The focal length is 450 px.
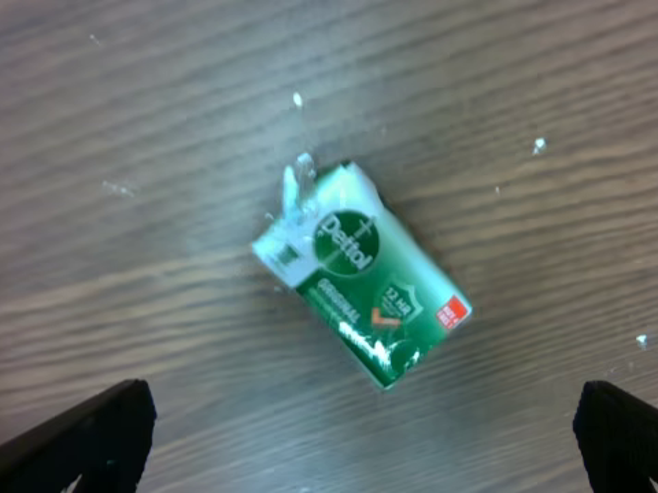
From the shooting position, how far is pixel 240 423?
0.224 m

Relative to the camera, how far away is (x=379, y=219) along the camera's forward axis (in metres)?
0.181

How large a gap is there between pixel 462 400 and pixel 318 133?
15.1 centimetres

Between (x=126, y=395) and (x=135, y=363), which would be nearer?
(x=126, y=395)

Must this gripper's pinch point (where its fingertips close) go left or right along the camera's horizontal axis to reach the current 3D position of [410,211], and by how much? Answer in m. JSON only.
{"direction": "right", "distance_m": 0.032}

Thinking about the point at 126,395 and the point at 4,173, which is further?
the point at 4,173

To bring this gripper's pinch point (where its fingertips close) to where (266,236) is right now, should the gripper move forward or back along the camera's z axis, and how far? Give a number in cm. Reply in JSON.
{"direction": "forward", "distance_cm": 9.0}

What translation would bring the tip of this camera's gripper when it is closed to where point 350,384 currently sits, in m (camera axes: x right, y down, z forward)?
(0.005, 0.034, 0.127)

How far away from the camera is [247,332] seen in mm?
216

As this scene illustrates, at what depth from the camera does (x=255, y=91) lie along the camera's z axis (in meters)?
0.198

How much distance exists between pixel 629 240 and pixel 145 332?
9.45 inches

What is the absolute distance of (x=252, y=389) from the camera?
0.221 m

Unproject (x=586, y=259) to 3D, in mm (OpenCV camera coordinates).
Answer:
(128, 6, 212)

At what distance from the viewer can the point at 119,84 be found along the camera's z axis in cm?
19.7

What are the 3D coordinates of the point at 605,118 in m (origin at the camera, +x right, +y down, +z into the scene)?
(0.131, -0.061, 0.201)

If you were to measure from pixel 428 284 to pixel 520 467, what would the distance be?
0.127 meters

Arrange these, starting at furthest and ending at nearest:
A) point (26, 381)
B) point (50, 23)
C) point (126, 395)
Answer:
1. point (26, 381)
2. point (50, 23)
3. point (126, 395)

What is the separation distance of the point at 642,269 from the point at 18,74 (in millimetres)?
303

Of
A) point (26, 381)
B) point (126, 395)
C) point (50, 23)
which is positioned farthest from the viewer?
point (26, 381)

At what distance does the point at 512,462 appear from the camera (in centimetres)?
23.0

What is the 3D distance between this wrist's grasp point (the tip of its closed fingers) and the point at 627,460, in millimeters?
51

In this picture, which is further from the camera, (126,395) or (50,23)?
(50,23)

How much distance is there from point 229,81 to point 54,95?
0.075 m

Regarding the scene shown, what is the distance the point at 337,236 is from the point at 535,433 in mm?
155

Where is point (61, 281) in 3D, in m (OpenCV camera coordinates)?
(-0.123, 0.016, 0.211)

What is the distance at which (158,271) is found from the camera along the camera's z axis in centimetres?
21.1

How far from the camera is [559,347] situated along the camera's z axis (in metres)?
0.220
